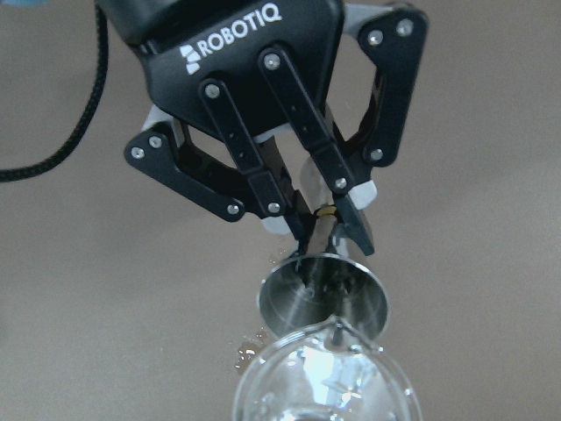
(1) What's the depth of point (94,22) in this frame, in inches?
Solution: About 13.7 inches
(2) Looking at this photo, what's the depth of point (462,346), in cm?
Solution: About 31.5 centimeters
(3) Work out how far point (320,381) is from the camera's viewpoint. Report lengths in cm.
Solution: About 12.0 centimeters
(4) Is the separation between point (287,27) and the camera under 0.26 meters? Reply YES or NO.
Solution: YES
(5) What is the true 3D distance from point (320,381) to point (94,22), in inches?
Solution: About 14.1 inches
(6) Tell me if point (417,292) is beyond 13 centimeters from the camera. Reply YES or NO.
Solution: YES
